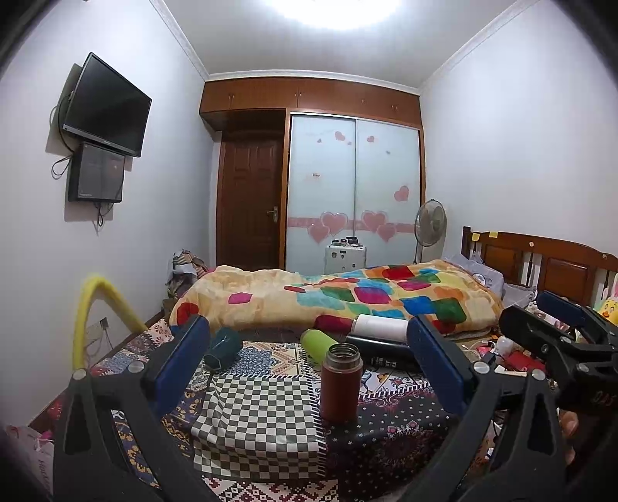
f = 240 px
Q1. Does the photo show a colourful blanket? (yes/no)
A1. yes

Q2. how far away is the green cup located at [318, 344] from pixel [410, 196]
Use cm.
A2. approx. 233.3 centimetres

